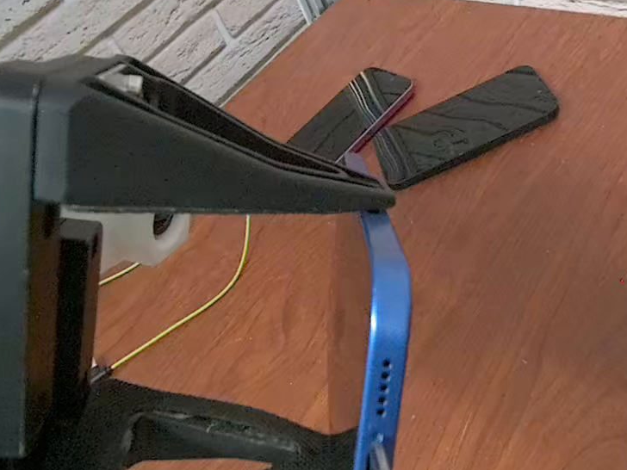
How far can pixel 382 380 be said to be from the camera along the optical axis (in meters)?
0.120

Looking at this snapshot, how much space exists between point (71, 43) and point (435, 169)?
0.382 m

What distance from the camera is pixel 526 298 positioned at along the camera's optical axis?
1.106 feet

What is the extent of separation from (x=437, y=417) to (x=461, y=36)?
0.357 m

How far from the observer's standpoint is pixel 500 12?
1.752ft

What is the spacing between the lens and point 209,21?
674 millimetres

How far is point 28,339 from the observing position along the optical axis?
12.4 centimetres

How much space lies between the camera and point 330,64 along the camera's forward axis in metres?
0.600

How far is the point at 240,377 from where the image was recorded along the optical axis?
1.305 ft

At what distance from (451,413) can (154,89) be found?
0.766ft

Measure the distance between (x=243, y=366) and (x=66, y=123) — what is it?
12.02 inches

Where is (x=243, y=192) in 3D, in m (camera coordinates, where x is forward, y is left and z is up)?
(0.133, 0.015, 0.009)

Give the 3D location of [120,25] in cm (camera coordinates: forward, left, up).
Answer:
(61.7, 19.0, 20.0)

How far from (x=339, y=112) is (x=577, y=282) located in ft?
0.892

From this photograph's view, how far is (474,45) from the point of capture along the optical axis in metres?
0.520

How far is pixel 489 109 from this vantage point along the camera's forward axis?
0.446m

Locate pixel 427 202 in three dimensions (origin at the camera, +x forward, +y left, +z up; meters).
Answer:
(0.421, -0.086, 0.023)
